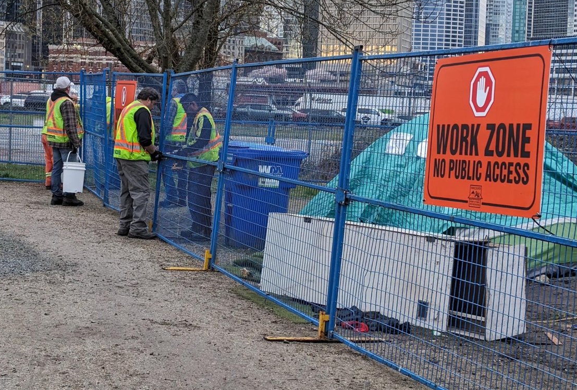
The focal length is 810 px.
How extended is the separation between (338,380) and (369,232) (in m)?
1.14

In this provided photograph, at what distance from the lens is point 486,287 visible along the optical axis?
454 centimetres

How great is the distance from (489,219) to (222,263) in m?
4.22

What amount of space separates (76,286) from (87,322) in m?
1.27

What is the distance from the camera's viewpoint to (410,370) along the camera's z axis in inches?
206

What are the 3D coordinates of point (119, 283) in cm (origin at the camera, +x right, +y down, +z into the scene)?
(-158, 83, 760)

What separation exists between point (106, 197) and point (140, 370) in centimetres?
825

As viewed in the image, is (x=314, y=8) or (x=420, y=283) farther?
(x=314, y=8)

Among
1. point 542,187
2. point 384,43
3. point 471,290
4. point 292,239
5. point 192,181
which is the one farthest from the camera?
point 384,43

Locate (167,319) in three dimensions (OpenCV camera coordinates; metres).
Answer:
(-0.95, 0.98, 6.36)

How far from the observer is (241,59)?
18.5 m

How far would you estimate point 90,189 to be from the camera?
14939 mm

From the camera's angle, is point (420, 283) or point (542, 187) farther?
point (420, 283)

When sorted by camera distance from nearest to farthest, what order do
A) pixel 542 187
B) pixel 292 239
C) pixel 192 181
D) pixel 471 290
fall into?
pixel 542 187
pixel 471 290
pixel 292 239
pixel 192 181

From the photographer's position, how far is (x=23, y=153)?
16384 mm

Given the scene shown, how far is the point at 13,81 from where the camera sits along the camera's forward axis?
52.3 ft

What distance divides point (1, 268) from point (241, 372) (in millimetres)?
3761

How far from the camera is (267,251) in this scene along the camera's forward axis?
23.8 feet

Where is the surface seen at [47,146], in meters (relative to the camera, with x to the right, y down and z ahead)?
(-4.16, -0.84, 14.02)

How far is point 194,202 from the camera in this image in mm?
9221

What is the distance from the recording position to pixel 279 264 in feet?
23.2

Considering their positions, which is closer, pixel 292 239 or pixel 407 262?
pixel 407 262

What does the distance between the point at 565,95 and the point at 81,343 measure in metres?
3.53
